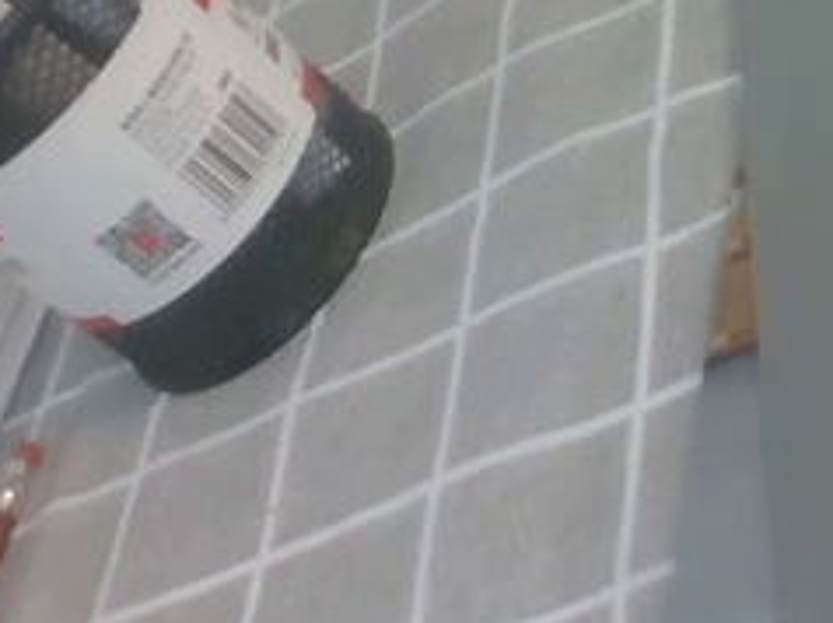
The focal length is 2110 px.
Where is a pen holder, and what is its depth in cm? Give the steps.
Position in the image: (131, 138)
Endpoints: (33, 282), (239, 4)
Apparent size = sqrt((239 - 33)^2 + (282 - 4)^2) = 346 px
Real size ≈ 7.3 cm
Distance from the camera = focal length * real size / apparent size = 2110 * 7.3 / 346 = 44.5 cm
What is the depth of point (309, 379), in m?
0.453
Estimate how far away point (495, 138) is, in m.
0.465
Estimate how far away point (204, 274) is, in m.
0.447
